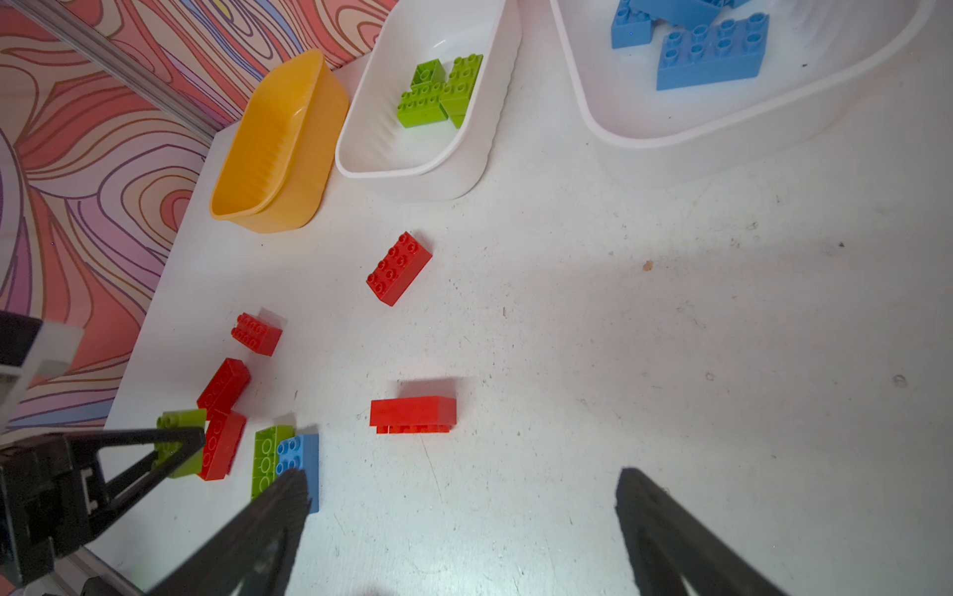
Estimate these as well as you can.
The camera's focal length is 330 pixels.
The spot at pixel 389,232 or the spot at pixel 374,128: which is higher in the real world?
The spot at pixel 374,128.
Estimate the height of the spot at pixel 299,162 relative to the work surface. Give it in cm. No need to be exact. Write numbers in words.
Five centimetres.
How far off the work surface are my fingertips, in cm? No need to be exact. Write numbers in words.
Sixteen centimetres.
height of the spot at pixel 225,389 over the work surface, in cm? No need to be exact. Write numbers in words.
Two centimetres.
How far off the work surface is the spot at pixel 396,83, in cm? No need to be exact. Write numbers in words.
Three centimetres.
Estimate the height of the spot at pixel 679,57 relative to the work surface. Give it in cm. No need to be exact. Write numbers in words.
Two centimetres.
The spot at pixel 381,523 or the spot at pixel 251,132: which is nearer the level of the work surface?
The spot at pixel 381,523.
